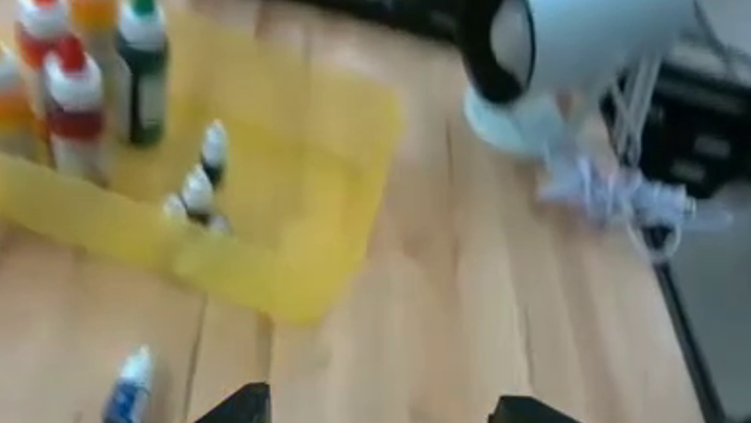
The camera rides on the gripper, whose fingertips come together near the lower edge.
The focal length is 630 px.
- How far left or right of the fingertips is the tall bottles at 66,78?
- It's 15.2 centimeters to the left.
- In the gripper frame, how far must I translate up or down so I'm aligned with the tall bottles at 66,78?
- It's 5.6 centimeters up.
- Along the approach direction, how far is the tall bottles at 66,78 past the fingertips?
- About 25.4 centimeters.
